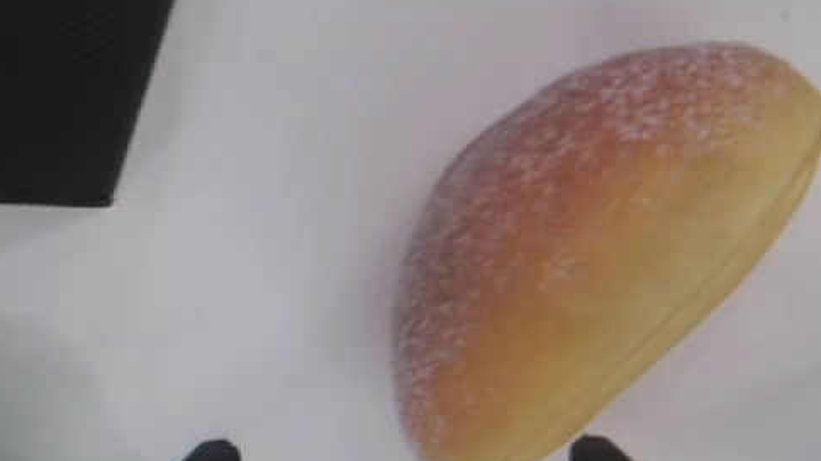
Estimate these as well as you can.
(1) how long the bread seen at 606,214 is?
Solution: about 120 millimetres
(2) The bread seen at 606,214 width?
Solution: about 70 millimetres
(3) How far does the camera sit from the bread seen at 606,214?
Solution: about 174 millimetres
